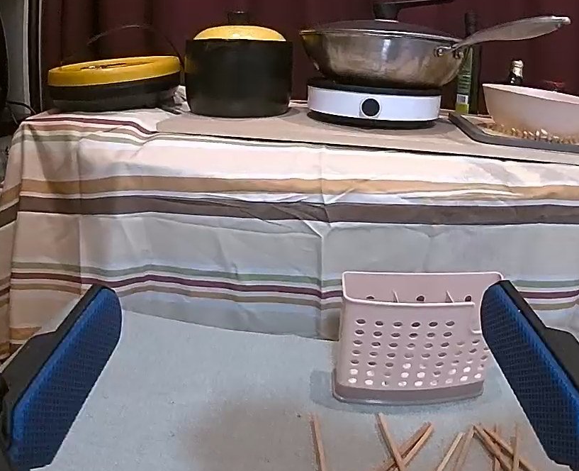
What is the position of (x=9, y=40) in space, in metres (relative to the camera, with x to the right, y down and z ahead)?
(-0.726, -0.464, 0.866)

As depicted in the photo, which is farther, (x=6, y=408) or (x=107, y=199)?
(x=107, y=199)

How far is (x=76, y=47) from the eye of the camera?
3.396ft

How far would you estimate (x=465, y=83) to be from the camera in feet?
2.96

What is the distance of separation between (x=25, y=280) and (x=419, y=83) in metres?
0.80

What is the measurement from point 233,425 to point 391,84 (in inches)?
21.92

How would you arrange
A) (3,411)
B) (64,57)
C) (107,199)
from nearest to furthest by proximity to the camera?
(3,411), (107,199), (64,57)

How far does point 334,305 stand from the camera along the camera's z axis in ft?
2.24

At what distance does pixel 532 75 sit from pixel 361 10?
0.49m

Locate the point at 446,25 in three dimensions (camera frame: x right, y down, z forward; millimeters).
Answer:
(391, -506, 937)

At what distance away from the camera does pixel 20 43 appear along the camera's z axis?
874 mm

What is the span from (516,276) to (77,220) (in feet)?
2.47

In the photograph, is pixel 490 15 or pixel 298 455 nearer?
pixel 298 455

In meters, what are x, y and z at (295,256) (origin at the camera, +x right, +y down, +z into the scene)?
(0.010, 0.032, 0.662)

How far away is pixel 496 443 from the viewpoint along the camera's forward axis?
401 mm

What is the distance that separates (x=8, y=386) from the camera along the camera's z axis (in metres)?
0.07

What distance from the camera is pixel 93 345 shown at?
102mm

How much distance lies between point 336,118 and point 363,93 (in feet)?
0.27

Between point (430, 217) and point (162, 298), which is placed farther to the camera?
point (162, 298)

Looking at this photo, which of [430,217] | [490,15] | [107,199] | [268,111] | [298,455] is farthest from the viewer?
[490,15]

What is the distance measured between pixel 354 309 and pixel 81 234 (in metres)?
0.53

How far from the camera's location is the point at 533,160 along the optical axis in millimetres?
613

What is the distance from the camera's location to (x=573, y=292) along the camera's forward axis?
2.009 feet
